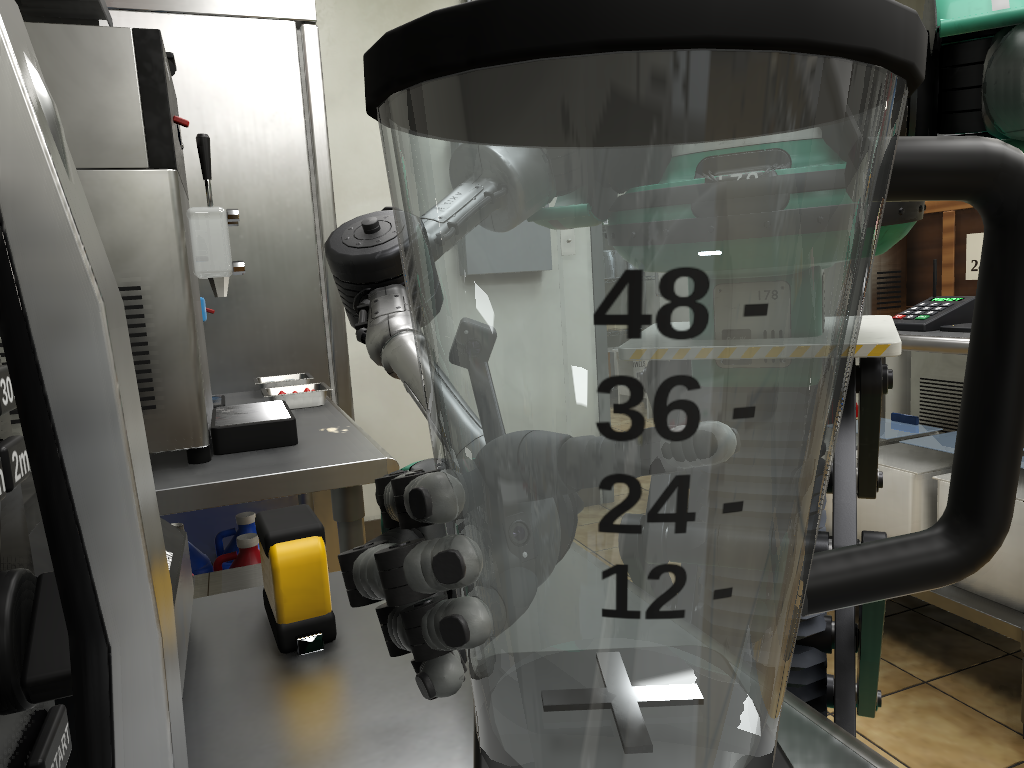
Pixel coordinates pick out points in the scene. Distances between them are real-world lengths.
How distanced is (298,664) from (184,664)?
0.067m

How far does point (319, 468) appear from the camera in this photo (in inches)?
44.26

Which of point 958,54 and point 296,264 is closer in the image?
point 958,54

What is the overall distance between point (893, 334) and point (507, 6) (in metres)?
0.733

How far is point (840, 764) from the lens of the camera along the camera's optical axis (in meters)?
0.327

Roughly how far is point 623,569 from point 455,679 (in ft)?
0.224

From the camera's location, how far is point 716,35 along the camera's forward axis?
13.3 cm

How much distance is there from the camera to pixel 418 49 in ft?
0.505

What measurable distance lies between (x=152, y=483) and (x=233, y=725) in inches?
11.52

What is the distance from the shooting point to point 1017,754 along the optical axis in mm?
1576

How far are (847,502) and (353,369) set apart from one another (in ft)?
8.177

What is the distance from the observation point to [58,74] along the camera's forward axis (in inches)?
41.46

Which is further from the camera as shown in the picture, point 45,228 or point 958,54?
point 958,54

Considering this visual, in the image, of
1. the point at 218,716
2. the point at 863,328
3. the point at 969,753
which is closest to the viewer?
the point at 218,716

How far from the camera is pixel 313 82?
2.133 m

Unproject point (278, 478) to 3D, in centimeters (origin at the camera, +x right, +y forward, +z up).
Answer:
(-34.8, 110.4, -14.1)

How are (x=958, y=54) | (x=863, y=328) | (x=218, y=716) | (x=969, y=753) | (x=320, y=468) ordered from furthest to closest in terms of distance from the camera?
(x=969, y=753) → (x=320, y=468) → (x=863, y=328) → (x=958, y=54) → (x=218, y=716)

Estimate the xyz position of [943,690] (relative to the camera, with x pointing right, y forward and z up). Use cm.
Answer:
(106.2, 182.4, -75.4)

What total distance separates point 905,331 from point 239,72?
188.8cm

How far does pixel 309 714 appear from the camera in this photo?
1.285ft

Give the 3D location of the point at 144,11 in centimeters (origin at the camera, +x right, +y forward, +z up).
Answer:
(-97.4, 196.6, 98.8)

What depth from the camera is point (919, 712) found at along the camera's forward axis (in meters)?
1.742

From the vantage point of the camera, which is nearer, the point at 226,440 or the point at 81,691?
the point at 81,691
